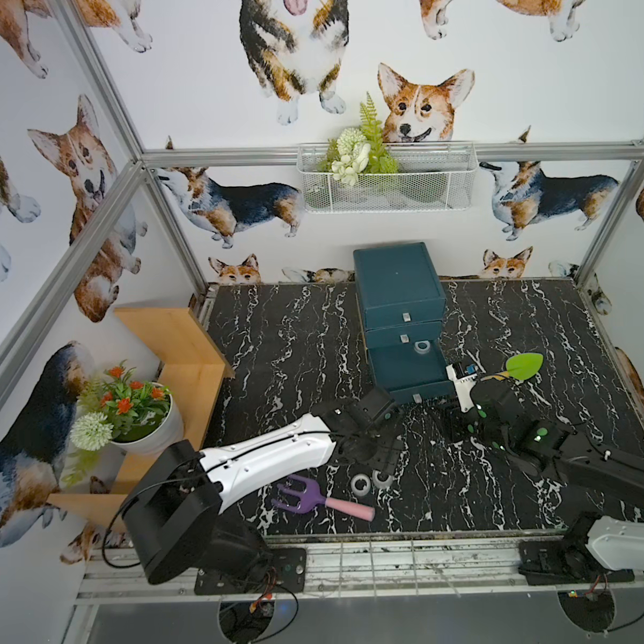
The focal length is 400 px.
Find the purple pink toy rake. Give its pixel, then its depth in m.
(313, 497), 0.841 m
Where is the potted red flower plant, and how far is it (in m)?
(144, 418), 0.761 m
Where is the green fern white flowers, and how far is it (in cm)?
(354, 153), 80.7 cm
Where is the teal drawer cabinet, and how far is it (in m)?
(401, 298), 0.893 m
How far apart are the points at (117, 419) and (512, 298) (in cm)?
103.4
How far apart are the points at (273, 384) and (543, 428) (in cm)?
65.6
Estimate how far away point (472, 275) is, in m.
1.273
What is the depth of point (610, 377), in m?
1.029
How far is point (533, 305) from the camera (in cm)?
118.3
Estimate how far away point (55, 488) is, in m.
0.684
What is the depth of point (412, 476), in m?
0.868
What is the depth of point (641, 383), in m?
1.030
